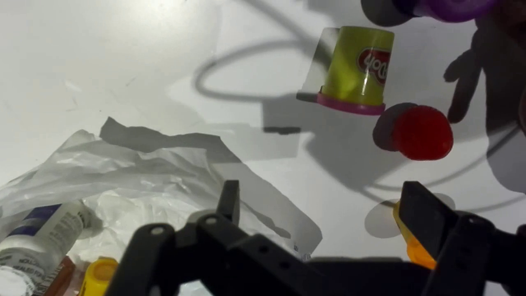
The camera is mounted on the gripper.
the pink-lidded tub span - 5.7 cm.
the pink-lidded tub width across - 4.0 cm.
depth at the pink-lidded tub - 20.6 cm.
